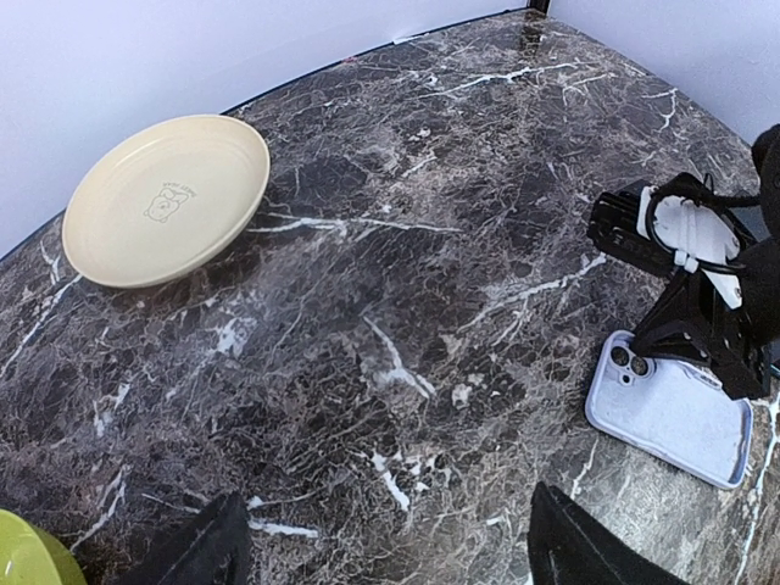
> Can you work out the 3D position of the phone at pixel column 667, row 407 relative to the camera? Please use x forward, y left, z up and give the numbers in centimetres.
(24.5, -20.6, -8.1)
